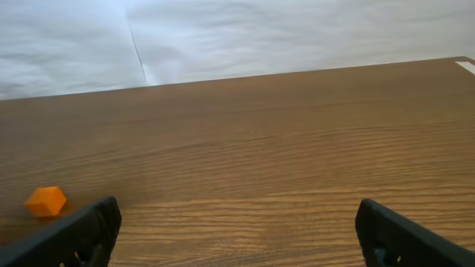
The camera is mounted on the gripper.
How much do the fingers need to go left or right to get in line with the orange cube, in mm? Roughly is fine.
left by 238 mm

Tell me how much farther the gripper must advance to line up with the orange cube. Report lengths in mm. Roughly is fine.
roughly 146 mm

